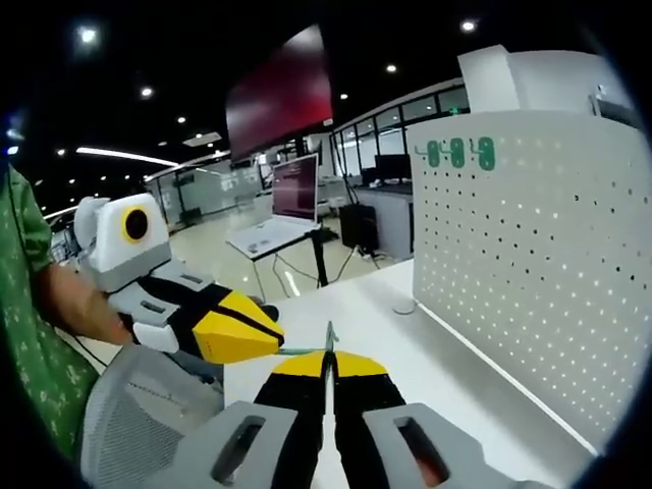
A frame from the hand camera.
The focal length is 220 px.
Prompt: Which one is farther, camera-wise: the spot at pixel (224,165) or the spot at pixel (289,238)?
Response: spot at pixel (224,165)

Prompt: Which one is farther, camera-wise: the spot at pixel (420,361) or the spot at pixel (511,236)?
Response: spot at pixel (420,361)

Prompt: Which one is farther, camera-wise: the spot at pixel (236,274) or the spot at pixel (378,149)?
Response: spot at pixel (378,149)

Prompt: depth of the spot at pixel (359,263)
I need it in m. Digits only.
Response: 2.47

